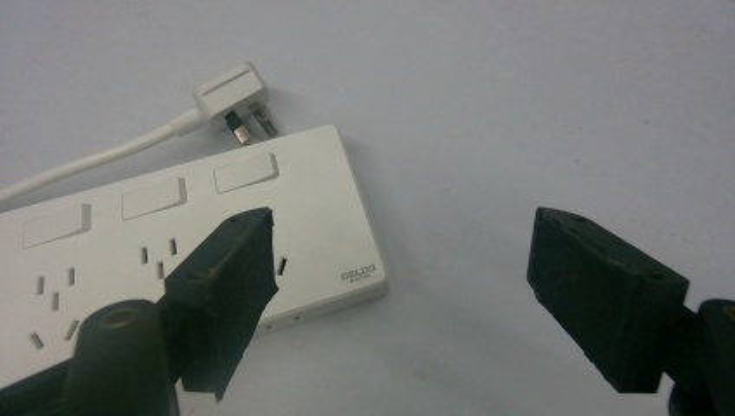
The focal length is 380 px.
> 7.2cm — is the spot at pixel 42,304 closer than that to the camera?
no
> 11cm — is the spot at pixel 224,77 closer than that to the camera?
no
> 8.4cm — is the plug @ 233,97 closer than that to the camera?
no
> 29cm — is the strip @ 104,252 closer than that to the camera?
yes
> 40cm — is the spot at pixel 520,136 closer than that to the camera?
yes
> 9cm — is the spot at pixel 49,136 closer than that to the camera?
no
